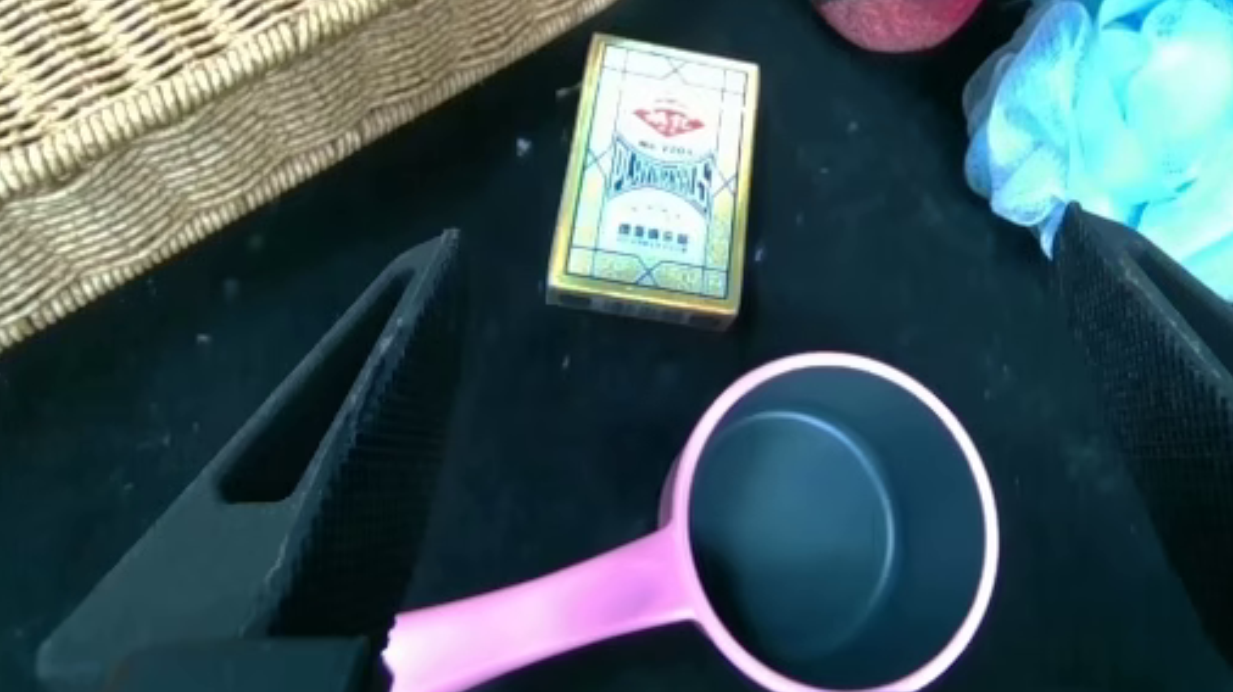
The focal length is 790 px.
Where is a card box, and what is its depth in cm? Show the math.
Position in the image: (654, 179)
Edge pixels: (567, 167), (750, 197)
Apparent size = √((750 − 567)² + (197 − 167)²) = 185 px
Real size ≈ 6.1 cm
Depth = focal length × real size / apparent size = 790 × 6.1 / 185 = 26.0 cm
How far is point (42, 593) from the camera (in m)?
0.20
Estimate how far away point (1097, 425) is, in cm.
28.1
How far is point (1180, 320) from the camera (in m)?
0.09
